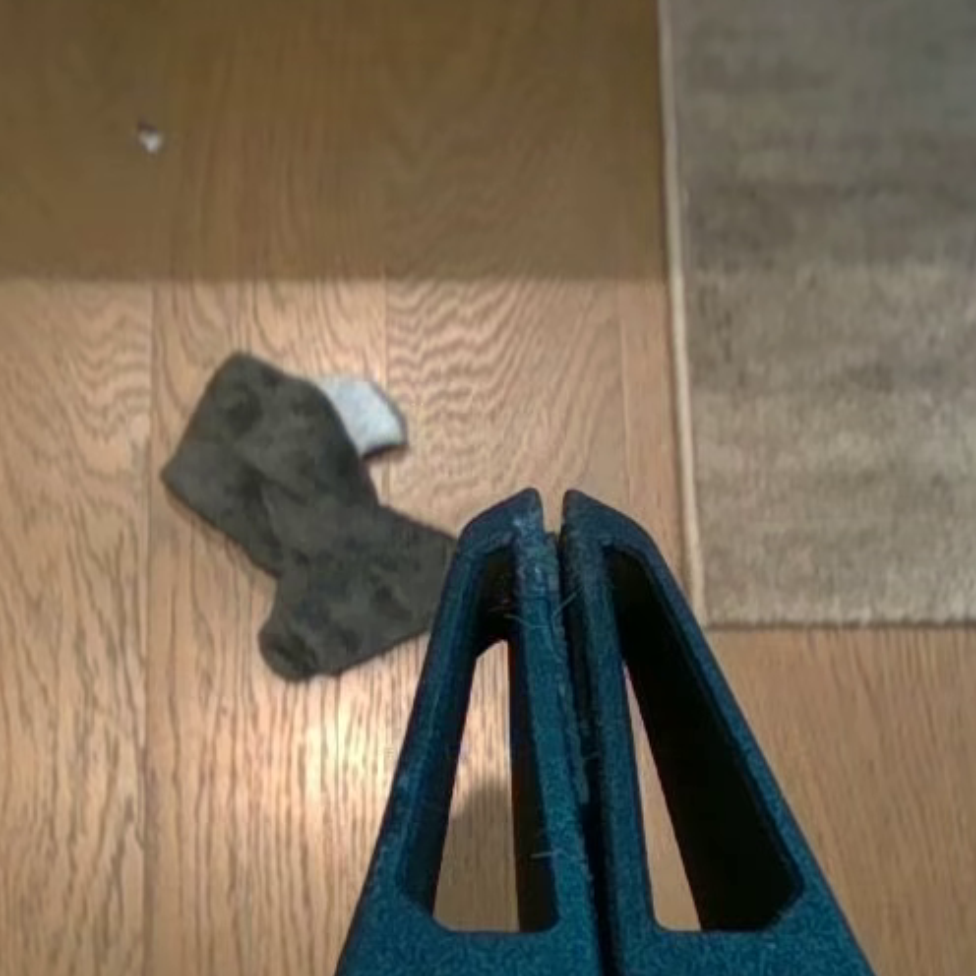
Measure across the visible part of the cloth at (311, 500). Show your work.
True size ≈ 17.3 cm
Opposite edges: (228, 356), (395, 646)
Size in the image = √((395 - 228)² + (646 - 356)²) = 335 px
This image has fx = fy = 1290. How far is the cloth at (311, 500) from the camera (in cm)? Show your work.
Distance from the camera = focal length × true size / size in the image = 1290 × 17.3 / 335 = 66.6 cm
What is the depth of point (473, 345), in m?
0.701
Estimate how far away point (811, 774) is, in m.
0.670
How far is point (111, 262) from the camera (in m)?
0.704
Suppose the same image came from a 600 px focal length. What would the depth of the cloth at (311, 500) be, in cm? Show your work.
Distance from the camera = focal length × true size / size in the image = 600 × 17.3 / 335 = 31.0 cm
